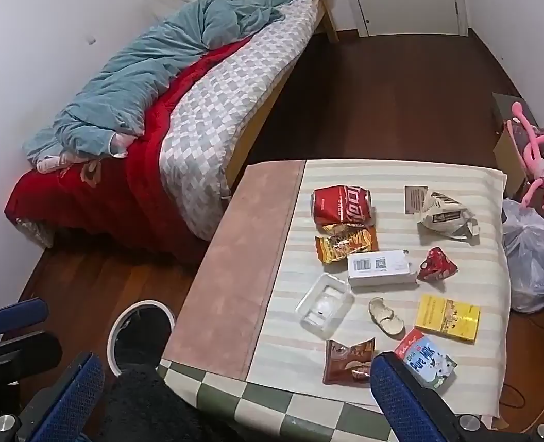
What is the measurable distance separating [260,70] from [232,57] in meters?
0.312

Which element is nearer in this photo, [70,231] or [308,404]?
[308,404]

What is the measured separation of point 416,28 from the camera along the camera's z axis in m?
1.978

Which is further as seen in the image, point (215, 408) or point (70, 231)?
point (70, 231)

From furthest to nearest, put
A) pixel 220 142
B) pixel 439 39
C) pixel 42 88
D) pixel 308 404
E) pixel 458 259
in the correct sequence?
pixel 439 39, pixel 42 88, pixel 220 142, pixel 458 259, pixel 308 404

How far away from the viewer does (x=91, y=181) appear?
1025 mm

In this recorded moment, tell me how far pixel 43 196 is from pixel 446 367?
1.630m

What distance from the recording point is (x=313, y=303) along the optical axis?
504 mm

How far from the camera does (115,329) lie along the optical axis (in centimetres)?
81.1

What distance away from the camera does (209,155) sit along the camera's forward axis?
0.823 meters

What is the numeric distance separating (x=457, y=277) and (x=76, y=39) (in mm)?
2565

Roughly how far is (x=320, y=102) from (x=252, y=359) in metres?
1.537

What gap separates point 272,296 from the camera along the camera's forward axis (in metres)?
0.537

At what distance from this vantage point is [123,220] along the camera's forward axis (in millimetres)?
1081

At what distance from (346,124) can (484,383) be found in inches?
52.99

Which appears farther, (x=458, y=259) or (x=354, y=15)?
(x=354, y=15)

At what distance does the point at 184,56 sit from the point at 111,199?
0.825 metres

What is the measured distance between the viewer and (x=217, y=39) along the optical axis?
1.397m

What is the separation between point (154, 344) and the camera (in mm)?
907

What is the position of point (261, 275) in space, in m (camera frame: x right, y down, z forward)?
(-0.019, 0.098, 0.573)

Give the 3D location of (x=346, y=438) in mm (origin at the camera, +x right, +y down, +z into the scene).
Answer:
(111, 290, 353)

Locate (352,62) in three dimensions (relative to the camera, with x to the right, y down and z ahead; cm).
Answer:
(55.8, -107.9, 192.4)

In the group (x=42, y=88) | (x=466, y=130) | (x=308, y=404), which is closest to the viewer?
(x=308, y=404)
